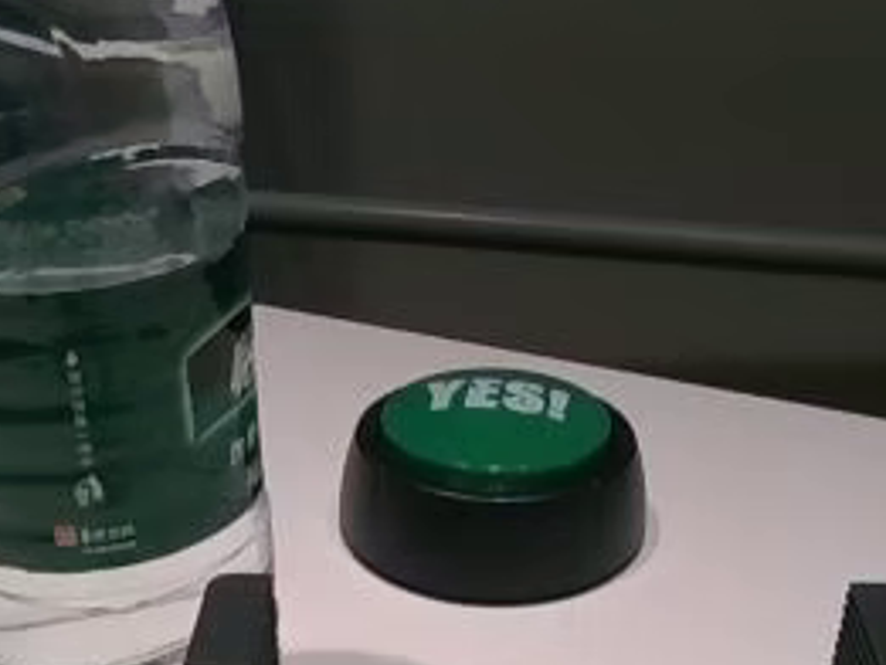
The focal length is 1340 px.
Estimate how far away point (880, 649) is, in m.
0.158
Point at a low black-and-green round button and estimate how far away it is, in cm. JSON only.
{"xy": [497, 480], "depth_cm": 34.6}
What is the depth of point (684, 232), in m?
0.760
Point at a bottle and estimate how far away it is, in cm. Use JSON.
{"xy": [35, 28], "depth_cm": 19.7}
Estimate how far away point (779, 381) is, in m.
0.979
